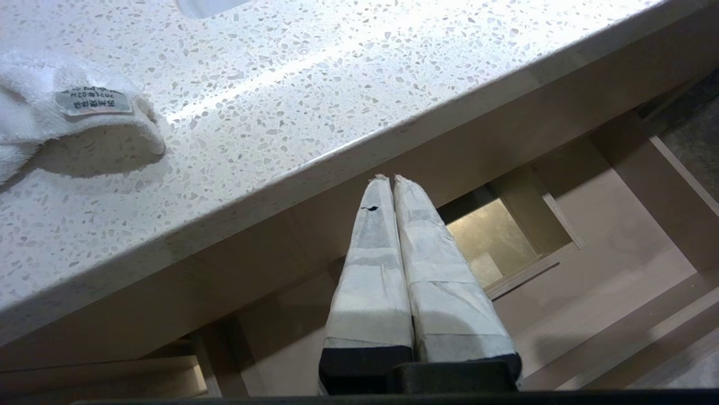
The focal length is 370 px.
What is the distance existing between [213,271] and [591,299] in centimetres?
75.8

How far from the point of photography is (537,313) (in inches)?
28.22

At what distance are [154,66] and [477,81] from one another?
190mm

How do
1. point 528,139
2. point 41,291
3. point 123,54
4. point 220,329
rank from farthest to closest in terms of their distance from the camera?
point 220,329, point 528,139, point 123,54, point 41,291

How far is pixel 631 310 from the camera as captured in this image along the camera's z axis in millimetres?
719

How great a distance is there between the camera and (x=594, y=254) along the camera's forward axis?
2.481 feet

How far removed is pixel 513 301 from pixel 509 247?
0.390ft

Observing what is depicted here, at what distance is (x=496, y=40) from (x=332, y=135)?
11.9cm

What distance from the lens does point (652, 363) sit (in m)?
0.622

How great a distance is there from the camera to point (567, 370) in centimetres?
64.9

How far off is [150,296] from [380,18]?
0.778ft

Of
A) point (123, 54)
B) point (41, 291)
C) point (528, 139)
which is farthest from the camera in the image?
point (528, 139)

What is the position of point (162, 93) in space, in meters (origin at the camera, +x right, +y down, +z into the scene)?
(-0.110, -0.067, 0.207)

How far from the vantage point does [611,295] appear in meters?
0.727

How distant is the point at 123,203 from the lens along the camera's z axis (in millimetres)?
186

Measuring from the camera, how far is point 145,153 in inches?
7.63

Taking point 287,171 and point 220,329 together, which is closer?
point 287,171

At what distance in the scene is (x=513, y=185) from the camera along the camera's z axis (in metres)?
0.748

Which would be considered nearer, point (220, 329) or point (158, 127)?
point (158, 127)

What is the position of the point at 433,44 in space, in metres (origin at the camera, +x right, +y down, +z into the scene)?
(0.048, -0.100, 0.217)

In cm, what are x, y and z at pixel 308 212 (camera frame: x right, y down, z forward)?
(-3.3, 0.1, 25.7)

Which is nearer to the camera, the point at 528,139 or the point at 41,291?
the point at 41,291

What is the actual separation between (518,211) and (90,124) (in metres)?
0.773
